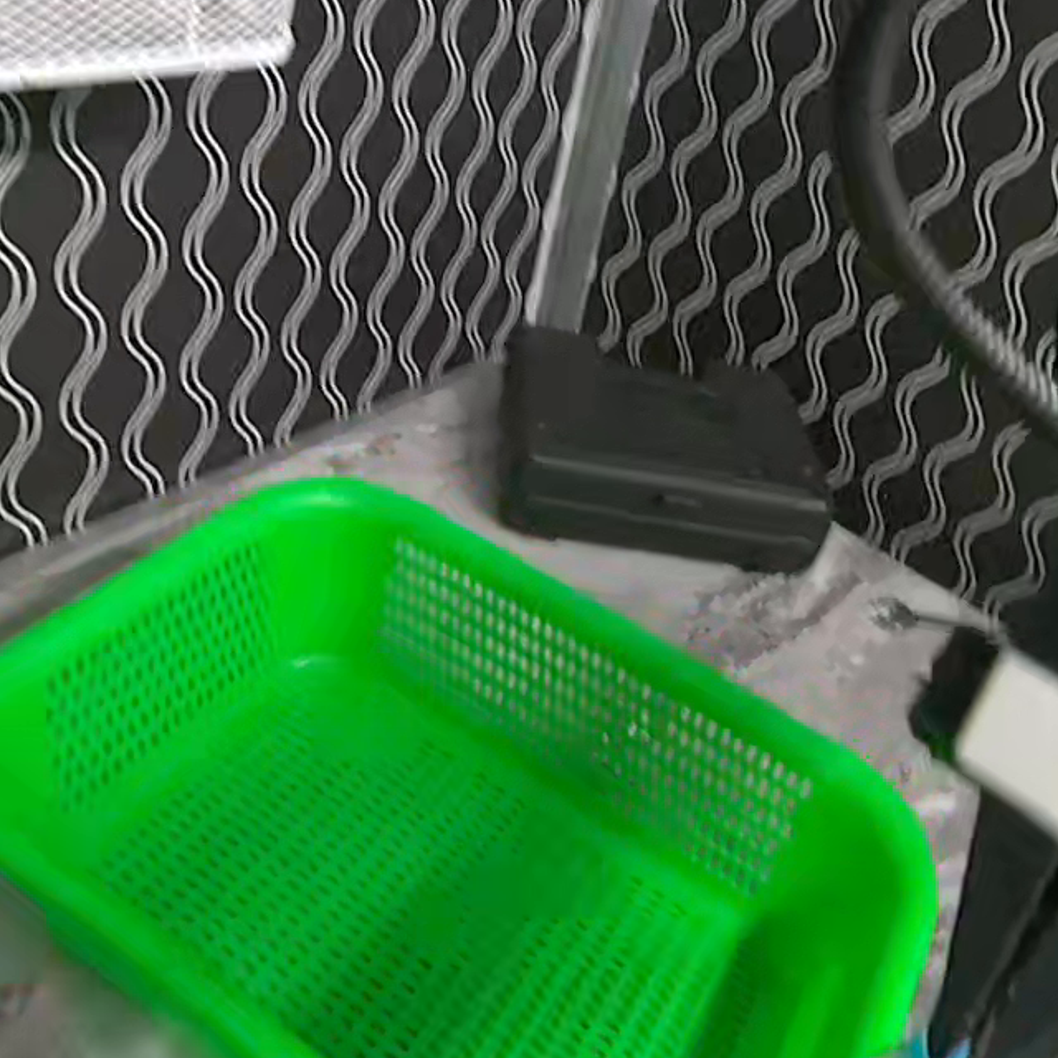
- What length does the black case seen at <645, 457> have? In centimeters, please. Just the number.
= 23.1
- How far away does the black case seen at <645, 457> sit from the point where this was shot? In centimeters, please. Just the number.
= 76.8
